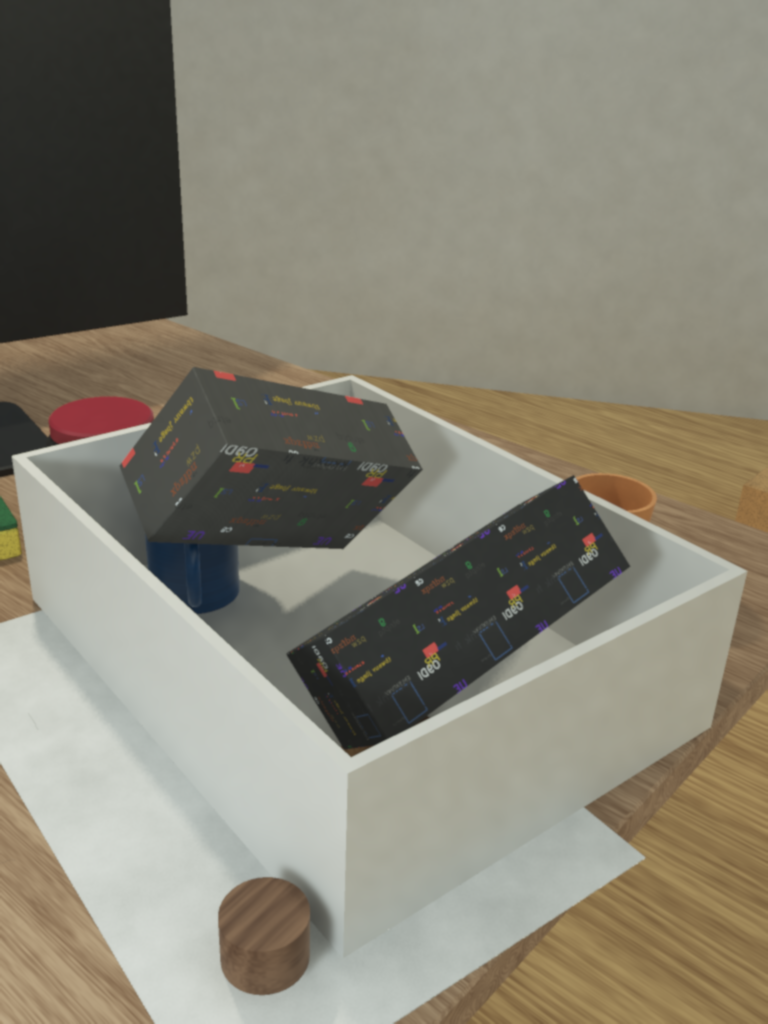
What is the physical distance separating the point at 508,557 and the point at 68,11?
66.5 cm

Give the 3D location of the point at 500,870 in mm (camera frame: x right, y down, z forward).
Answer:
(64, 196, 562)

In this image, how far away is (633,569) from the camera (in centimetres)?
68.4

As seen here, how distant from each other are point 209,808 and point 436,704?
0.504ft

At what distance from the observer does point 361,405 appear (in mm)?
739

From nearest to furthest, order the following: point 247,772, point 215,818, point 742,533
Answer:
point 247,772, point 215,818, point 742,533

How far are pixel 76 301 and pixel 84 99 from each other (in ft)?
0.617

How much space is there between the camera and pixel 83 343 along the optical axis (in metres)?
1.306

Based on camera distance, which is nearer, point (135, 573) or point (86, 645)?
point (135, 573)

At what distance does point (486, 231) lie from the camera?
3.037 m

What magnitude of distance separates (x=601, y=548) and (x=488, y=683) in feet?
0.468

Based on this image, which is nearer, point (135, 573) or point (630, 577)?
point (135, 573)

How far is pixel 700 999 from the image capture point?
4.375 ft

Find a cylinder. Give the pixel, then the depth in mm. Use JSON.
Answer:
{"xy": [264, 935], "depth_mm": 483}

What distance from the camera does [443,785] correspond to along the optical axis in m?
0.504

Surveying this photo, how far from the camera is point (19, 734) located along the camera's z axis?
25.45 inches

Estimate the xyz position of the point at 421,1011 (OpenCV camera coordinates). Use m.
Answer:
(0.018, 0.236, 0.485)

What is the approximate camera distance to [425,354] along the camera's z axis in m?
3.252
